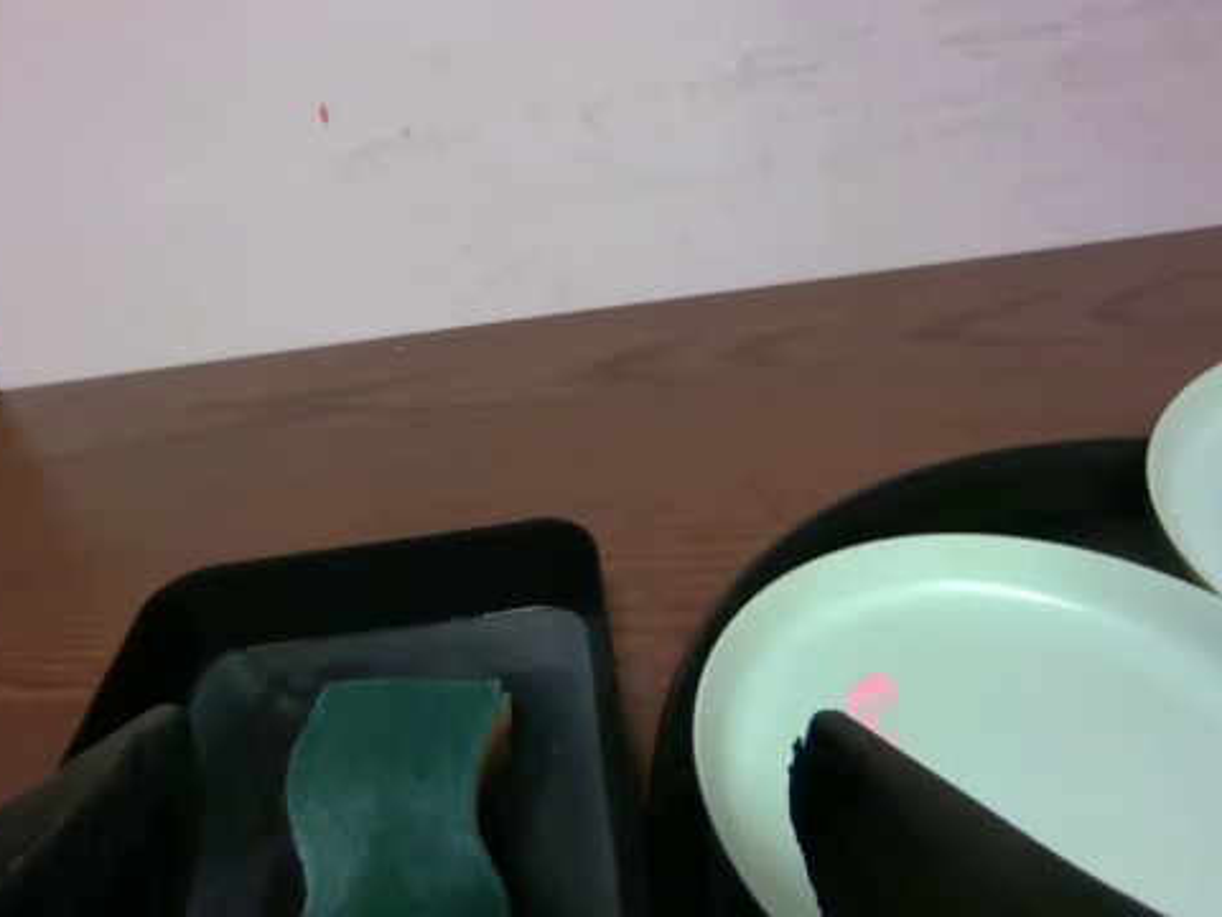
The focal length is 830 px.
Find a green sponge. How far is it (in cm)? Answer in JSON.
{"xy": [398, 737], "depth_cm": 26.8}
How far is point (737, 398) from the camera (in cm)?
46.1
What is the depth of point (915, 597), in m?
0.301
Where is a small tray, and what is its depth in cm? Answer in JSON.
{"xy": [1060, 492], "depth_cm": 33.4}
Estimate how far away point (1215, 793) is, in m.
0.229
